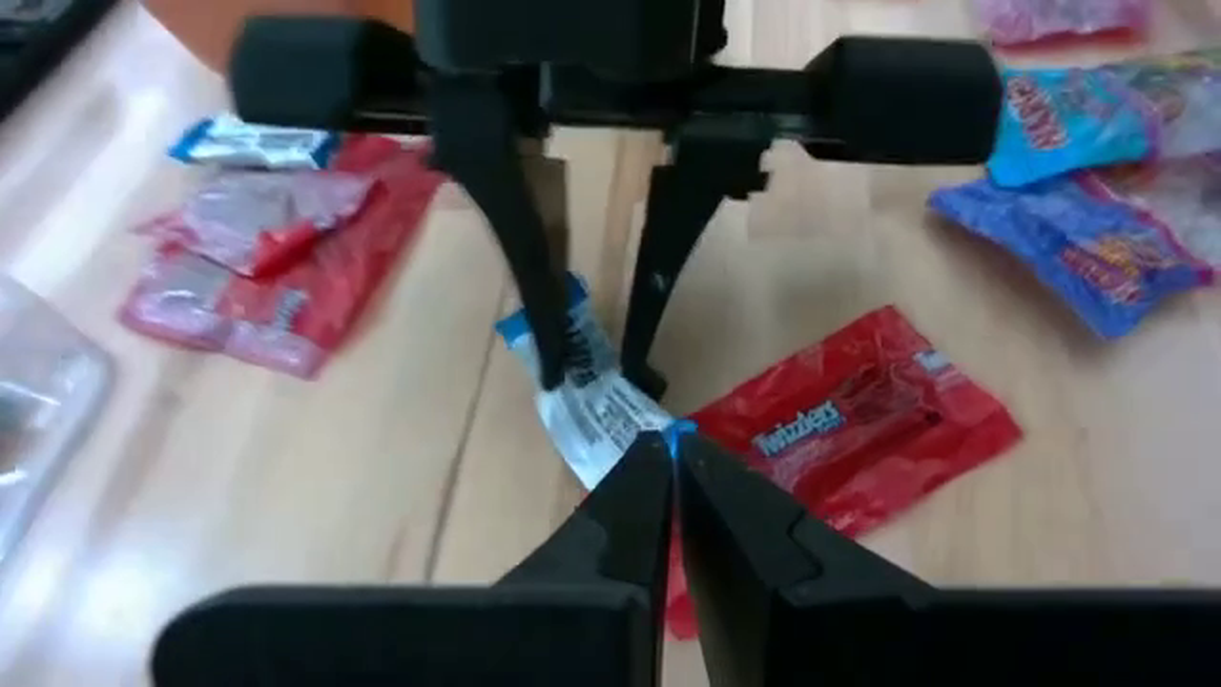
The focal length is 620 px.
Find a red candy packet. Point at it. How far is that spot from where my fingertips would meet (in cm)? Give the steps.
Where the fingertips would meet: pixel (673, 457), depth ~ 11.0 cm
Red candy packet: pixel (863, 422), depth ~ 17.3 cm
Ahead = object depth - fingertip depth = 17.3 - 11.0 = 6.3 cm
Right of the fingertips ~ 5.9 cm
Down from the fingertips ~ 0.2 cm
Distance = sqrt(ahead**2 + right**2 + down**2) = sqrt(6.3**2 + 5.9**2 + 0.2**2) = 8.6 cm
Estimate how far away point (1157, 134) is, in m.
0.195
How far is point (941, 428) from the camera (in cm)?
17.1
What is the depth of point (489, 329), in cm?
22.3
